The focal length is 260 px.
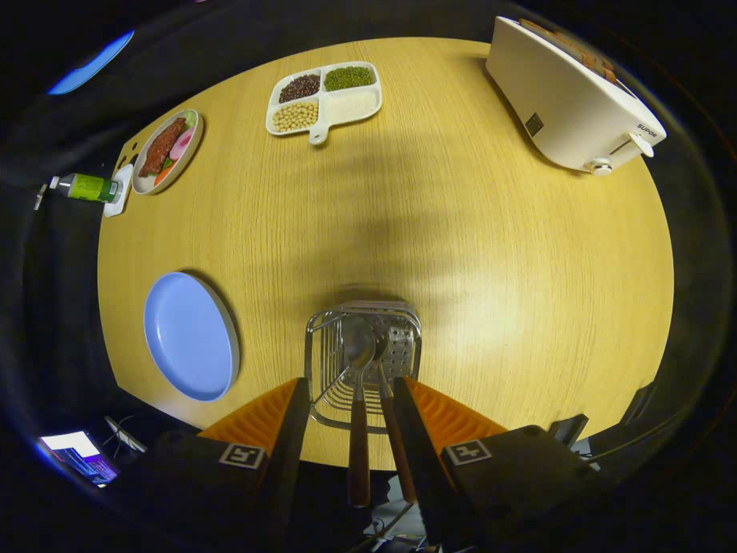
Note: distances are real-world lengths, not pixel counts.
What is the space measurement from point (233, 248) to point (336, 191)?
0.15m

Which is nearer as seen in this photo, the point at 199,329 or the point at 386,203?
the point at 386,203

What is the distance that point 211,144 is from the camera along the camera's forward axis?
319mm

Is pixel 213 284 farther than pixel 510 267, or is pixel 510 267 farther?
pixel 213 284

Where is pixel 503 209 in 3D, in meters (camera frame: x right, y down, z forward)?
(0.132, -0.075, 0.222)

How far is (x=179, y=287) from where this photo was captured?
11.94 inches

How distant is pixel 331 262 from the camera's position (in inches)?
10.20

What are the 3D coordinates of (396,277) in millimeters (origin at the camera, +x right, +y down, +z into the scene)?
(26, 1, 244)

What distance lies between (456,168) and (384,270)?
0.460 feet

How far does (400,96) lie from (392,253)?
23.3 cm

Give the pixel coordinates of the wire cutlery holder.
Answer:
(363, 361)

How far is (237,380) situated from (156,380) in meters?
0.25

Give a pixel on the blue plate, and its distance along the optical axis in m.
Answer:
[190,337], 0.301 m

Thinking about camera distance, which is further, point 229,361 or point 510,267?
point 229,361

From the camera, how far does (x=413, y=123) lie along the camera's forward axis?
244mm

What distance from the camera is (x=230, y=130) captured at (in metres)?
0.31

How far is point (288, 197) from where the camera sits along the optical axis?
0.904 feet

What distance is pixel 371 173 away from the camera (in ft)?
0.83

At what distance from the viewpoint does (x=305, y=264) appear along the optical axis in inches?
10.47
